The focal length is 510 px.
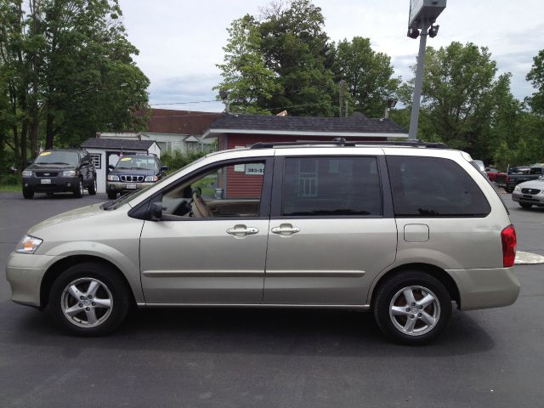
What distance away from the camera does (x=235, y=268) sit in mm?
4426

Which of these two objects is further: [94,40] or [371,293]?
[94,40]

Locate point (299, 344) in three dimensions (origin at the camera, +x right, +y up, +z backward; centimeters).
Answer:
(25, -126, -456)

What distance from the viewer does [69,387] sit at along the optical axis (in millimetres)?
3648

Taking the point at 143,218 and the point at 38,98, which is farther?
the point at 38,98

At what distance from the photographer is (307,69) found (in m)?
47.5

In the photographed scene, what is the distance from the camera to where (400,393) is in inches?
143

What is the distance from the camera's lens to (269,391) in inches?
143

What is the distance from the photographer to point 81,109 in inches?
1400

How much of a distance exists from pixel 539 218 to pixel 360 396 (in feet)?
48.8

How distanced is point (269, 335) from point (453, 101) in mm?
55038

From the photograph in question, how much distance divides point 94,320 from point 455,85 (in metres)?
56.3

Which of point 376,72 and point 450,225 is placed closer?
point 450,225

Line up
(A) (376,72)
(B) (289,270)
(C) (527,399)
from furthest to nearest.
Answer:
(A) (376,72) → (B) (289,270) → (C) (527,399)

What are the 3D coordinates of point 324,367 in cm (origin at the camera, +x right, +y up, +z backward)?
(42, -130, -407)

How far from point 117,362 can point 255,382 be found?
1165mm

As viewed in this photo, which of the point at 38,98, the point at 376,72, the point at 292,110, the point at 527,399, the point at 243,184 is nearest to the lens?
the point at 527,399

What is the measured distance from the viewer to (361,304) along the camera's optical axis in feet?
14.9

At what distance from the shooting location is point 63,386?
12.0 feet

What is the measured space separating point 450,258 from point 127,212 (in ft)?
9.41

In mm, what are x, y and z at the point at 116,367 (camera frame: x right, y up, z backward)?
(-1222, -1282, -4000)

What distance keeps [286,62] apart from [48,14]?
2134 cm

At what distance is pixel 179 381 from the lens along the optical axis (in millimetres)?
3773
